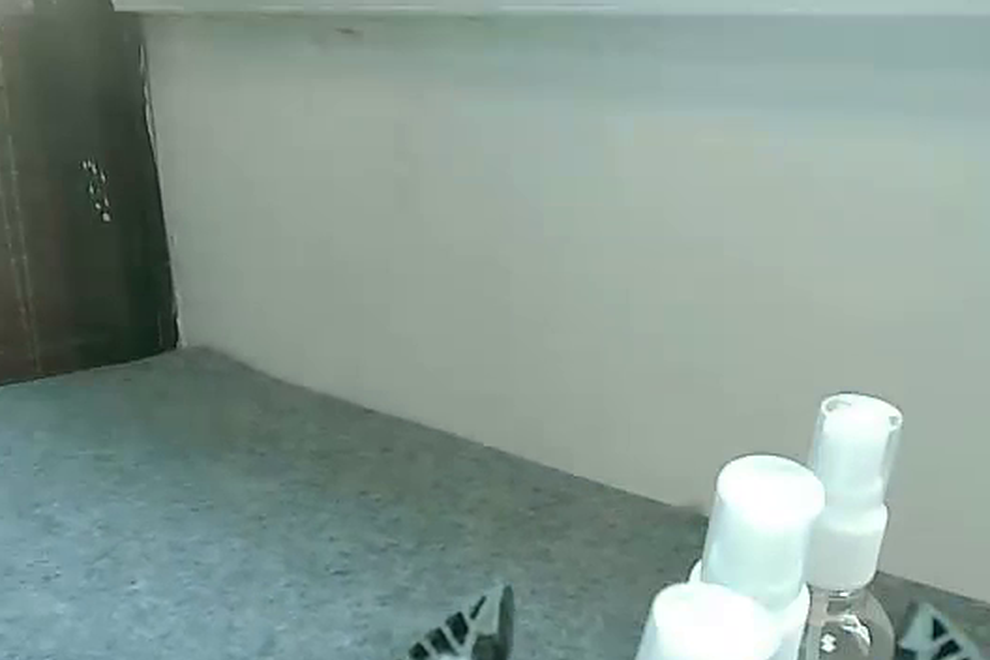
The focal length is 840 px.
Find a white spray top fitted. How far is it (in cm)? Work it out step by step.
Location: (855, 447)
Edge pixels: (833, 591), (862, 396)
Apparent size = √((862 − 833)² + (591 − 396)²) = 197 px
Actual size ≈ 4.5 cm
Distance from the camera = focal length × actual size / apparent size = 840 × 4.5 / 197 = 19.2 cm
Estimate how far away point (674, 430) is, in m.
0.45
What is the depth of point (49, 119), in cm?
57.9
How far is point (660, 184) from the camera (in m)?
0.41
